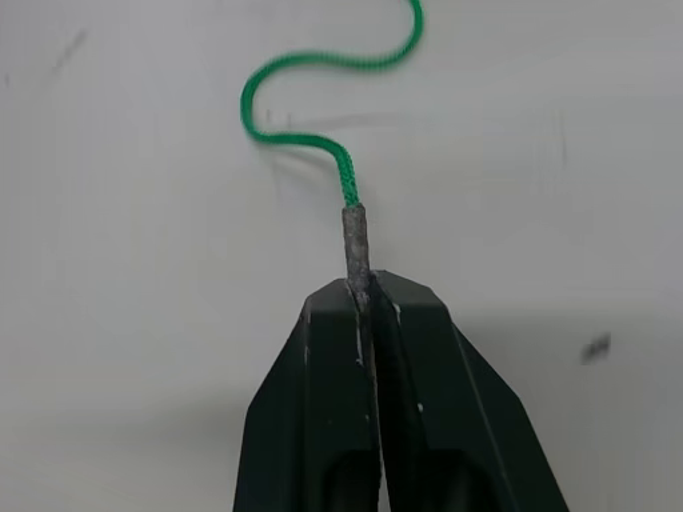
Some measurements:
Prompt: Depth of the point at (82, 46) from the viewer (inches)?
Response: 5.7

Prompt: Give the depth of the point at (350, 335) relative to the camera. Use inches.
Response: 2.9

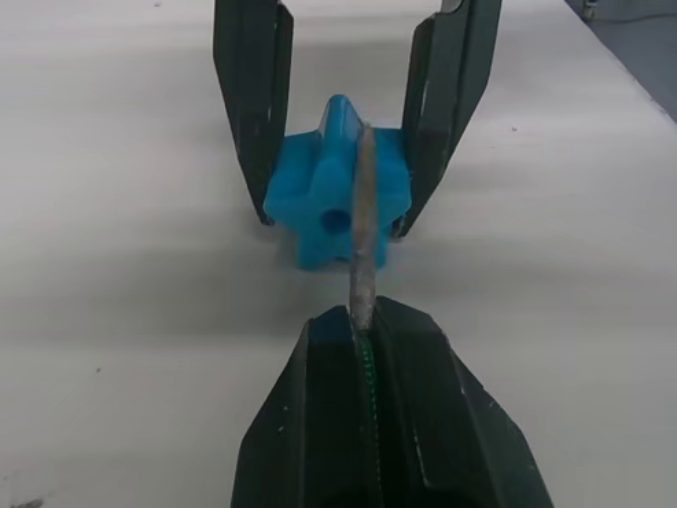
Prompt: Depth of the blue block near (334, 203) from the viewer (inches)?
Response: 4.8

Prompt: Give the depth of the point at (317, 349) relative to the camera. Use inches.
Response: 3.0

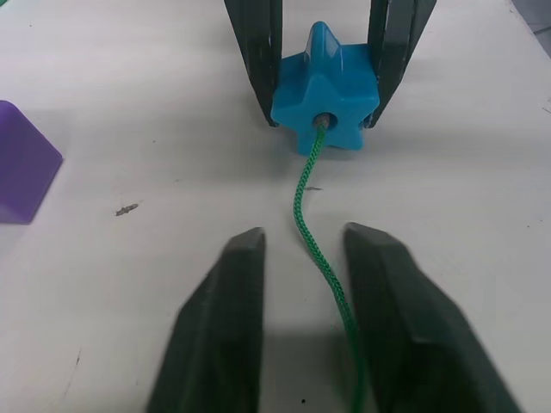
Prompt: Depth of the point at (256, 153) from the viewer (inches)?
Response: 4.8

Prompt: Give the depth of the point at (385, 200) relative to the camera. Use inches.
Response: 4.2

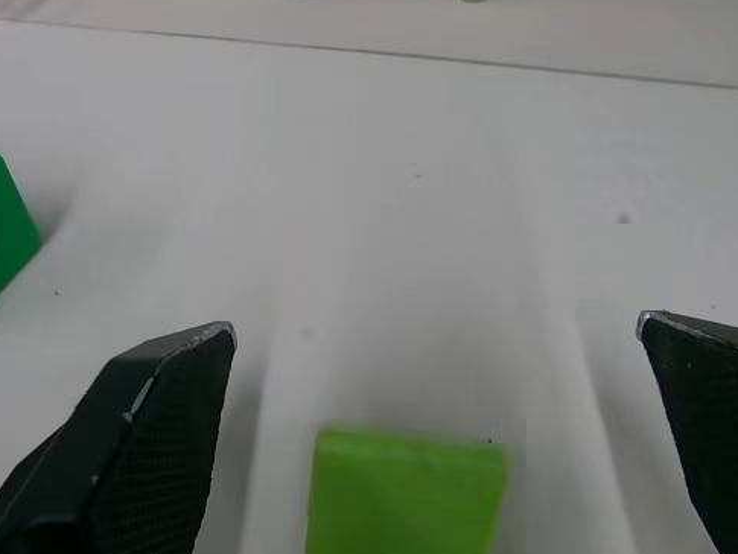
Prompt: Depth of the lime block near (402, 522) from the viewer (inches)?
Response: 3.6

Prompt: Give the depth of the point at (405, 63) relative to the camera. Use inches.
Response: 7.9

